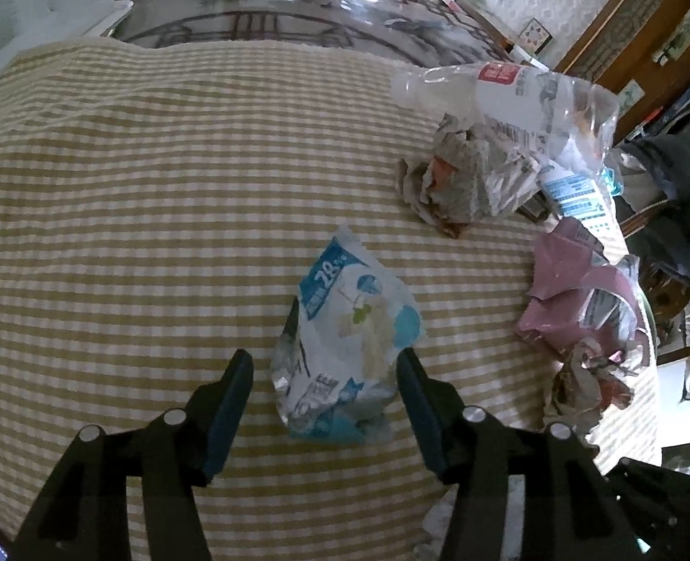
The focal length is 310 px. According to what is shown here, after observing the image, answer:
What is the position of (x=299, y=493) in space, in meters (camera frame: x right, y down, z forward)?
(-0.019, 0.098, 0.118)

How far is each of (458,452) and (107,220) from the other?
0.190m

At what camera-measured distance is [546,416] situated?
0.151m

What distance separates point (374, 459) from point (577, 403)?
4.91 inches

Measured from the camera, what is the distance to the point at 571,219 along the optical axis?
18.5 centimetres

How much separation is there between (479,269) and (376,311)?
0.104 metres

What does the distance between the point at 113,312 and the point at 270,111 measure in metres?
0.162

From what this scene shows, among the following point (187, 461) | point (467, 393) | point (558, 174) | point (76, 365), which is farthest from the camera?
point (558, 174)

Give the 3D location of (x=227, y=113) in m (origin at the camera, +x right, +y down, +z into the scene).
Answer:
(-0.078, -0.114, 0.178)

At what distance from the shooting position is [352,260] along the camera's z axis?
132mm

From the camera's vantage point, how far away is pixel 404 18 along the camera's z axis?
337 mm

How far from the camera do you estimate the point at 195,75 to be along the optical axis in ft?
0.603

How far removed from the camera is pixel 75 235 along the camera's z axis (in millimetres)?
123

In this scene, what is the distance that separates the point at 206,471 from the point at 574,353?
7.39 inches

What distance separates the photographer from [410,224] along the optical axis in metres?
0.185

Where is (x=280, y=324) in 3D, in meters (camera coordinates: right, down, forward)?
(-0.030, 0.021, 0.144)

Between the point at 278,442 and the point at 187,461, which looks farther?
the point at 278,442

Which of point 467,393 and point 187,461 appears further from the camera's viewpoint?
point 467,393

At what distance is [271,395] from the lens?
0.131 m

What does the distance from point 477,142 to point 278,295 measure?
13.1 cm

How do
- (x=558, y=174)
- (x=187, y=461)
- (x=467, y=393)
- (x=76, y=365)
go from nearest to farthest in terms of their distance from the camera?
(x=187, y=461) → (x=76, y=365) → (x=467, y=393) → (x=558, y=174)

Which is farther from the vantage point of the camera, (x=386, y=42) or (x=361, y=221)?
(x=386, y=42)

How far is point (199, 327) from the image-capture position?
0.132 m
